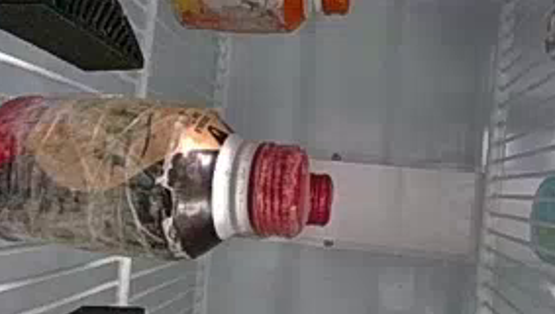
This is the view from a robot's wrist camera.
Report the depth value at the point at (x=497, y=258).
a: 180 mm
b: 370 mm
=> b
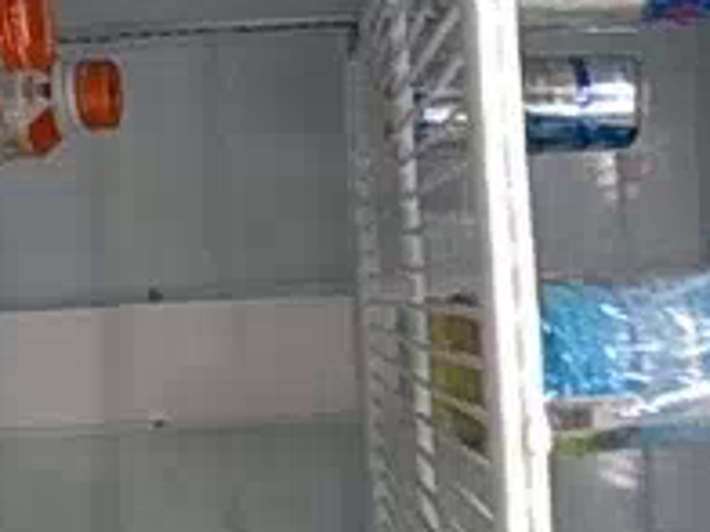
Report the depth value at the point at (x=338, y=284).
a: 1118 mm
b: 146 mm
c: 567 mm
d: 287 mm
=> c
